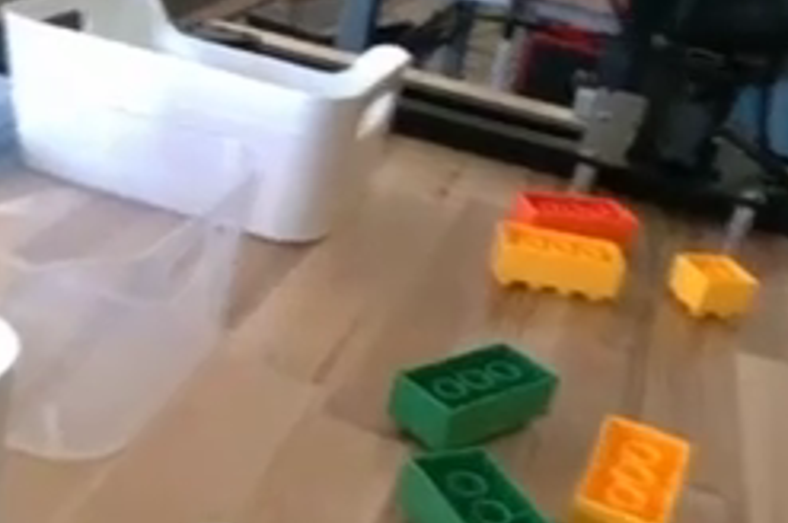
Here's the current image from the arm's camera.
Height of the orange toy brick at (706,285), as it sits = 20 mm.
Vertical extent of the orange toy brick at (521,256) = 24 mm.
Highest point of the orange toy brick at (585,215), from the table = 29 mm.
